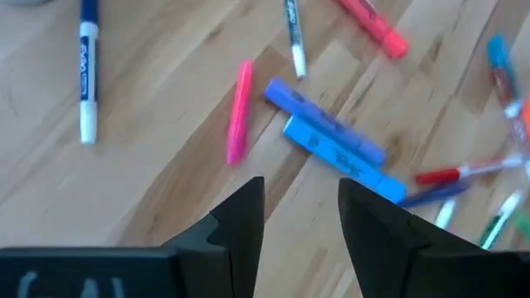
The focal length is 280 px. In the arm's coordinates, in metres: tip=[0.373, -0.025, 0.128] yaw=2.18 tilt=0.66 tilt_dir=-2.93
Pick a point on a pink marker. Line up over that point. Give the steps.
Pink marker: pixel (238, 111)
Spot straight below the gripper: (249, 205)
Gap right in the picture ~ -0.013 m
Gap up in the picture ~ 0.074 m
Picture right, in the arm's axes = (cos(yaw), sin(yaw)) = (cos(2.18), sin(2.18)) = (-0.572, 0.820)
Picture up, in the arm's axes = (-sin(yaw), cos(yaw)) = (-0.820, -0.572)
Move = gap right * picture right + gap up * picture up = -0.013 * (-0.572, 0.820) + 0.074 * (-0.820, -0.572) = (-0.053, -0.053) m
Target = tip + move = (0.373, -0.025) + (-0.053, -0.053) = (0.320, -0.078) m
Length of the move = sqrt((-0.053)**2 + (-0.053)**2) = 0.075 m
Lined up before moving (within 0.02 m)? 0.075 >= 0.02, so no
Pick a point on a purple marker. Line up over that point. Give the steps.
Purple marker: pixel (322, 122)
Spot straight below the gripper: (249, 205)
Gap right in the picture ~ 0.056 m
Gap up in the picture ~ 0.068 m
Picture right, in the arm's axes = (cos(yaw), sin(yaw)) = (cos(2.18), sin(2.18)) = (-0.572, 0.820)
Picture up, in the arm's axes = (-sin(yaw), cos(yaw)) = (-0.820, -0.572)
Move = gap right * picture right + gap up * picture up = 0.056 * (-0.572, 0.820) + 0.068 * (-0.820, -0.572) = (-0.088, 0.007) m
Target = tip + move = (0.373, -0.025) + (-0.088, 0.007) = (0.285, -0.018) m
Length of the move = sqrt((-0.088)**2 + 0.007**2) = 0.088 m
Lined up before moving (within 0.02 m)? 0.088 >= 0.02, so no
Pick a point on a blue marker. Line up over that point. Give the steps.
Blue marker: pixel (343, 161)
Spot straight below the gripper: (249, 205)
Gap right in the picture ~ 0.075 m
Gap up in the picture ~ 0.036 m
Picture right, in the arm's axes = (cos(yaw), sin(yaw)) = (cos(2.18), sin(2.18)) = (-0.572, 0.820)
Picture up, in the arm's axes = (-sin(yaw), cos(yaw)) = (-0.820, -0.572)
Move = gap right * picture right + gap up * picture up = 0.075 * (-0.572, 0.820) + 0.036 * (-0.820, -0.572) = (-0.072, 0.041) m
Target = tip + move = (0.373, -0.025) + (-0.072, 0.041) = (0.301, 0.016) m
Length of the move = sqrt((-0.072)**2 + 0.041**2) = 0.083 m
Lined up before moving (within 0.02 m)? 0.083 >= 0.02, so no
